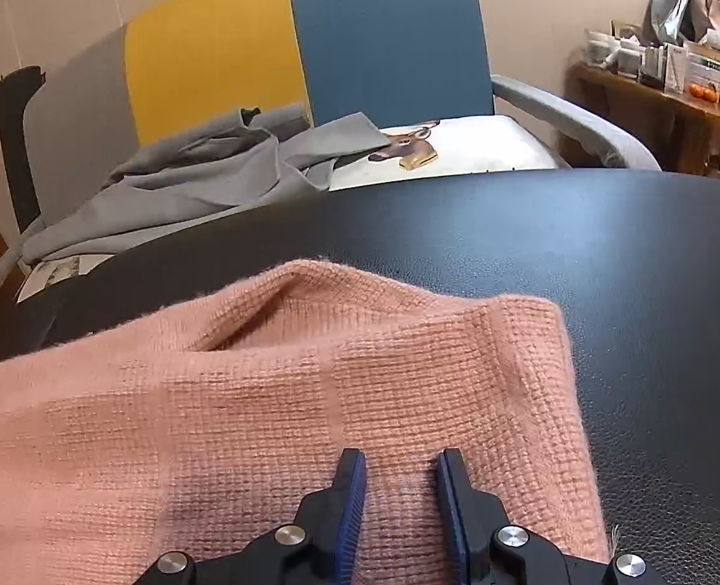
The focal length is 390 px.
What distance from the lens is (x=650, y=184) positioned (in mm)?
265

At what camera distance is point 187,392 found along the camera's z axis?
0.128 m

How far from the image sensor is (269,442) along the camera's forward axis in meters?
0.115

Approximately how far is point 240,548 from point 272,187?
51.6 centimetres

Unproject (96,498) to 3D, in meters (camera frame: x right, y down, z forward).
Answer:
(-0.103, 0.071, 0.107)

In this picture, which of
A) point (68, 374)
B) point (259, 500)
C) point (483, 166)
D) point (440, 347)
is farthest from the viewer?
point (483, 166)

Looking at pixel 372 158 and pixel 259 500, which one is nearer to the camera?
pixel 259 500

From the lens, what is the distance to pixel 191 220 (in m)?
0.553

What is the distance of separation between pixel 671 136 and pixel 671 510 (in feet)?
3.347

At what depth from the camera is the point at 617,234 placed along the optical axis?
21.3cm

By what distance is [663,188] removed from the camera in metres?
0.260

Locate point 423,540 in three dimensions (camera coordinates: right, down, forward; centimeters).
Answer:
(1.6, 6.6, 8.8)

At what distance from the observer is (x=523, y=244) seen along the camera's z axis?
21.7 cm

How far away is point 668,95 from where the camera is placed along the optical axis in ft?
1.931

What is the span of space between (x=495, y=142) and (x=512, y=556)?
614 millimetres

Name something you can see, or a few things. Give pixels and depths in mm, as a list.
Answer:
- cluttered wooden desk (687, 102): 553 mm
- pink knitted sweater (250, 394): 124 mm

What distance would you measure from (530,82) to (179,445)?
4.057ft

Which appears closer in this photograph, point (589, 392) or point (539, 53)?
point (589, 392)
